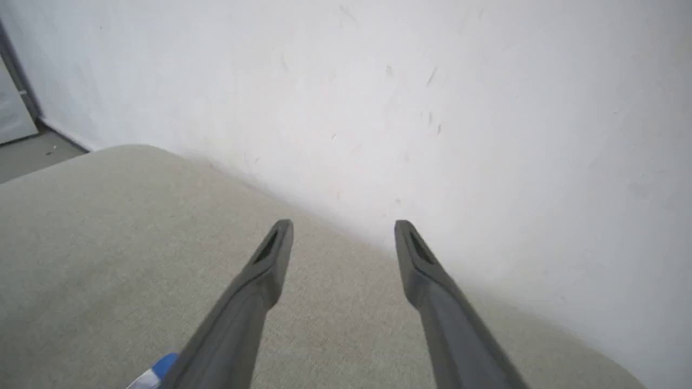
estimated 3D distance, the point at (424, 363) to the point at (162, 313): 0.30 meters
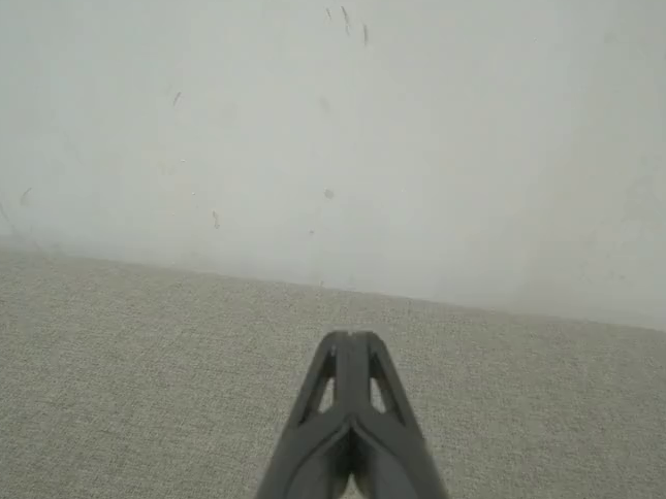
estimated 3D distance, the point at (341, 62) to the point at (389, 315): 0.23 meters
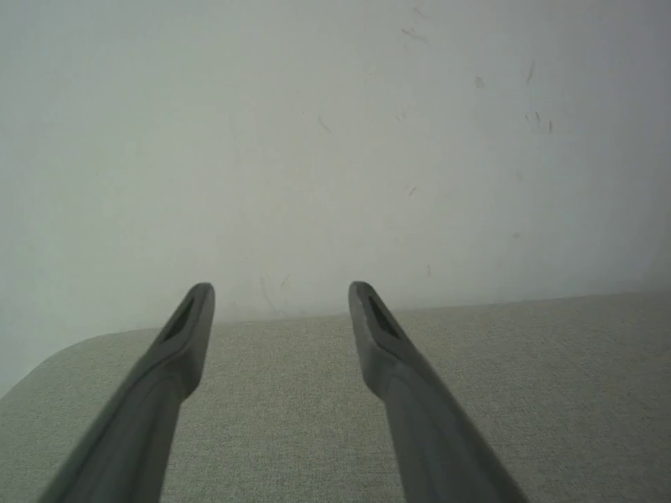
estimated 3D distance, the point at (353, 82) to the point at (449, 282): 0.34 meters
